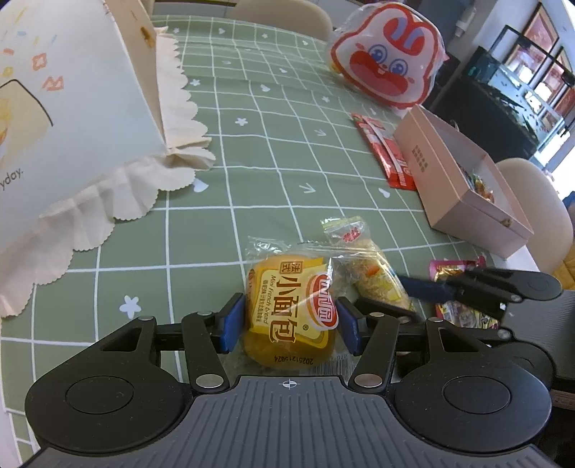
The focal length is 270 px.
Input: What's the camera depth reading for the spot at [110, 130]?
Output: 15.3 centimetres
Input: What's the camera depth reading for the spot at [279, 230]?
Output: 20.8 centimetres
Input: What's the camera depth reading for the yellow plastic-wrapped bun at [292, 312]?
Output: 11.9 centimetres
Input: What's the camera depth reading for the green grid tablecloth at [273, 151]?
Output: 26.2 centimetres
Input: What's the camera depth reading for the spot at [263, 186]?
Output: 22.8 centimetres
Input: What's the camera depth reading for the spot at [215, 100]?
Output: 28.4 centimetres
